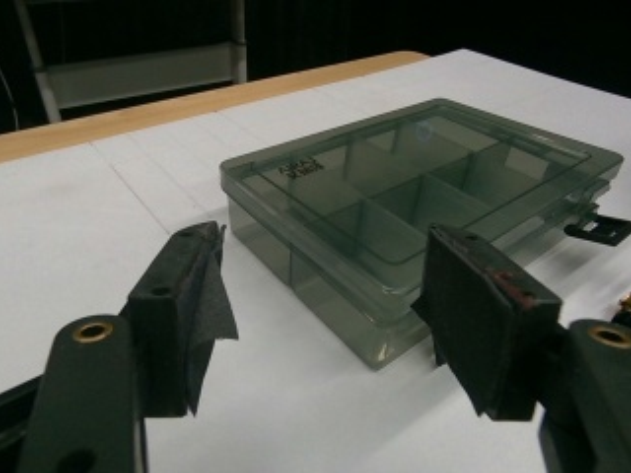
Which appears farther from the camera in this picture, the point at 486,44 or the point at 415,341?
the point at 486,44

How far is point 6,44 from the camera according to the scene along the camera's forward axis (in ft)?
4.18

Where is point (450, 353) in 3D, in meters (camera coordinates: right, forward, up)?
(0.028, 0.091, -0.024)

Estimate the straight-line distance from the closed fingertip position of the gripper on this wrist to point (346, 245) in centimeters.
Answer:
7.2

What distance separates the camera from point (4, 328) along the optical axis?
19.1cm

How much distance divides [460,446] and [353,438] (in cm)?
4.1

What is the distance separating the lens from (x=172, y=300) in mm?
68

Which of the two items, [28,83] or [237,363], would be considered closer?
[237,363]

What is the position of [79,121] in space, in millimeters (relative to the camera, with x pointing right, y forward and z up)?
(-244, 422, 119)

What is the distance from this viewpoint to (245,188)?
223 mm

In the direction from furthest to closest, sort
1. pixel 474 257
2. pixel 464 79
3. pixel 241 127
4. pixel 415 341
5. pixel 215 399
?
pixel 464 79 → pixel 241 127 → pixel 415 341 → pixel 215 399 → pixel 474 257

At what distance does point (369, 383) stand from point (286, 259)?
7.2cm

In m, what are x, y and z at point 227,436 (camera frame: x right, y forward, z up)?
(-0.034, 0.163, -0.078)

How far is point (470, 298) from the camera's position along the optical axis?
0.273ft

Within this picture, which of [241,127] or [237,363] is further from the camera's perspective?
[241,127]

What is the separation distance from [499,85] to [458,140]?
24.4 cm

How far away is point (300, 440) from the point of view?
0.540 ft

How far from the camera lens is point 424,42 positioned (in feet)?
4.49

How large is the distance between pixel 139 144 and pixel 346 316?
0.815 feet

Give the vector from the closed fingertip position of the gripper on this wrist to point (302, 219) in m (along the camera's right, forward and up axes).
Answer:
(-0.007, 0.088, 0.015)

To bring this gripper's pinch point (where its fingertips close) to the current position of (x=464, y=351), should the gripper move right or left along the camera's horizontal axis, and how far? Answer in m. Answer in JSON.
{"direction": "right", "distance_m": 0.029}

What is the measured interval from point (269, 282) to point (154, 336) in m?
0.16

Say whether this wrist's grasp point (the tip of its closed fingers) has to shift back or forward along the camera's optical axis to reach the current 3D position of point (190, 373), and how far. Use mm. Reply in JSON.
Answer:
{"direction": "back", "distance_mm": 37}

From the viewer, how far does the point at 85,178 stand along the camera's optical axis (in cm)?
30.1

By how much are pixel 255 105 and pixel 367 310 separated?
0.31 metres

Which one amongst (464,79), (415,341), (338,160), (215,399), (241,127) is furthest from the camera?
(464,79)

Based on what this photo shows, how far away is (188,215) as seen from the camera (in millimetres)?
274
